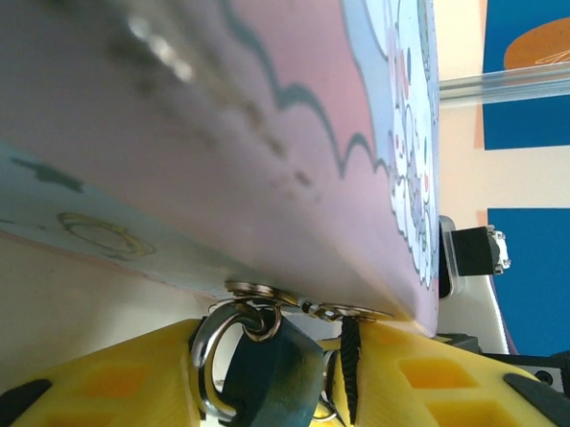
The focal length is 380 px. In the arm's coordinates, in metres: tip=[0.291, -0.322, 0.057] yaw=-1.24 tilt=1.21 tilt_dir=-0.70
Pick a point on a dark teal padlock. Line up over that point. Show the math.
Dark teal padlock: pixel (278, 375)
Spot straight below the gripper: (150, 320)
Gap right in the picture ≈ -0.014 m, ignoring height (the point only appears right of the landing spot because of the viewpoint)
Gap up in the picture ≈ -0.004 m
Picture right, in the arm's axes = (cos(yaw), sin(yaw)) = (cos(-1.24), sin(-1.24)) = (0.325, -0.946)
Picture up, in the arm's axes = (-sin(yaw), cos(yaw)) = (0.946, 0.325)
Move = gap right * picture right + gap up * picture up = -0.014 * (0.325, -0.946) + (-0.004) * (0.946, 0.325) = (-0.008, 0.012) m
Target = tip + move = (0.291, -0.322) + (-0.008, 0.012) = (0.283, -0.310) m
Length of the move = sqrt((-0.008)^2 + 0.012^2) = 0.014 m
Lined up before the move (within 0.02 m)? 0.014 < 0.02, so yes
